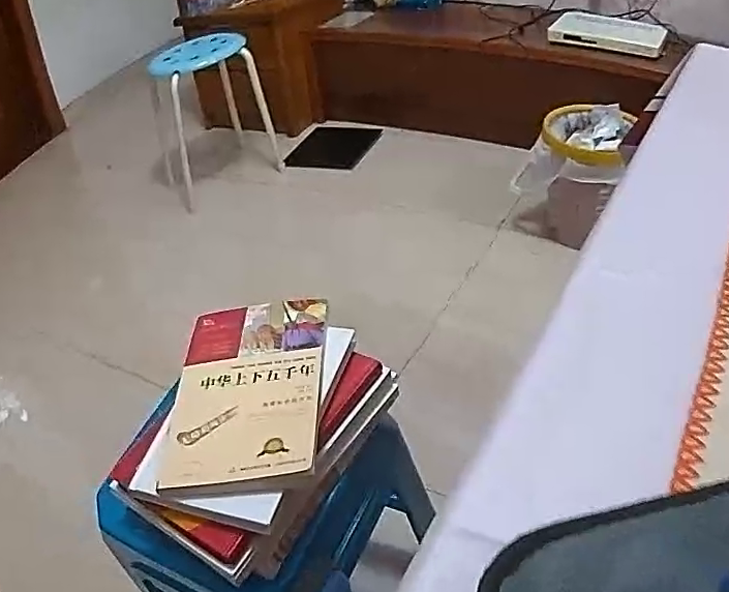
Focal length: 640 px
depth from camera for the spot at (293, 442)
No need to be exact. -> 54 centimetres.
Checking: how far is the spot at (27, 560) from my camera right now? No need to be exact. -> 117 centimetres.
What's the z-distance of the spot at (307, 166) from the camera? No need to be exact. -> 210 centimetres.
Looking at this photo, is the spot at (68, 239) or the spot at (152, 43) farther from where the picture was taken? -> The spot at (152, 43).
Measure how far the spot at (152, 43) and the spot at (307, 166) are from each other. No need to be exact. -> 190 centimetres.
